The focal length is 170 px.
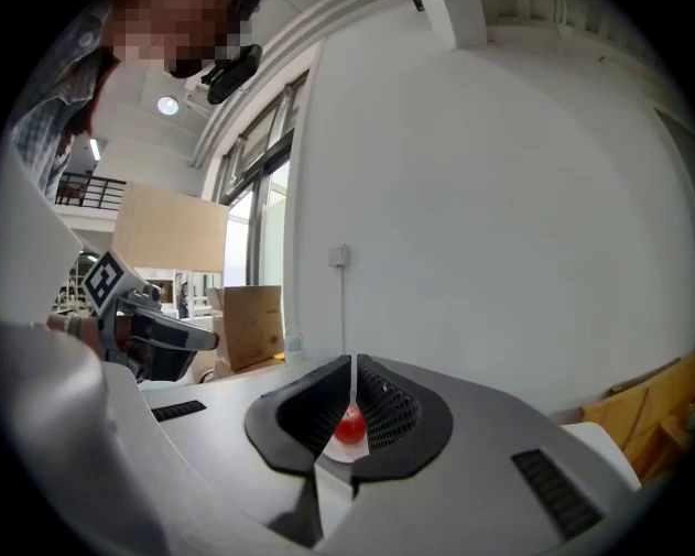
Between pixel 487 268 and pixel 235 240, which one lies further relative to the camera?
pixel 235 240

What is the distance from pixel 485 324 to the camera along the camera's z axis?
401 millimetres

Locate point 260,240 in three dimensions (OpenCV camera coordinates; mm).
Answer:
(-948, -406, 1672)

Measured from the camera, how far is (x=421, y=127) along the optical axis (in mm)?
492

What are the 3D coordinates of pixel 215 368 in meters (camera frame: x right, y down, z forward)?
(-0.817, 0.558, 0.799)

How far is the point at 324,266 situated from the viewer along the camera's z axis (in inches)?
29.49

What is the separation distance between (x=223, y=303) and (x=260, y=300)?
208 mm

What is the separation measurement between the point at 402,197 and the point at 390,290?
1.118ft

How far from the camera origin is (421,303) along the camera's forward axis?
0.515 metres

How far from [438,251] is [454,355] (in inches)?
13.26

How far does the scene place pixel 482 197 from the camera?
0.402 m

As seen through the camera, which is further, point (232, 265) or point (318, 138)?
point (232, 265)

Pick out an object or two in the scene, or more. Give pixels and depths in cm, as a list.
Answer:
- apple [348,427]: 32.6 cm

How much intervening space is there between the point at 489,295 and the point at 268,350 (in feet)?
3.529

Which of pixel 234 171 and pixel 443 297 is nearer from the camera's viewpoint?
pixel 443 297

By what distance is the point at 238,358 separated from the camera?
729 mm

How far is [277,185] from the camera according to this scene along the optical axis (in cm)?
178.1

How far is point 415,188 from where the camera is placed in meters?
0.523
